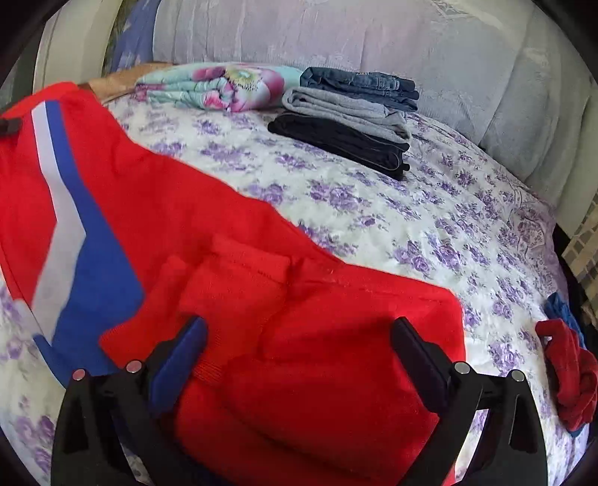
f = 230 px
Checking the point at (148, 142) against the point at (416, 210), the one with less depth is the point at (148, 142).
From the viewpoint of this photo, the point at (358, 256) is 19.8 cm away.
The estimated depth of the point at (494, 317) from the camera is 19.7 cm.
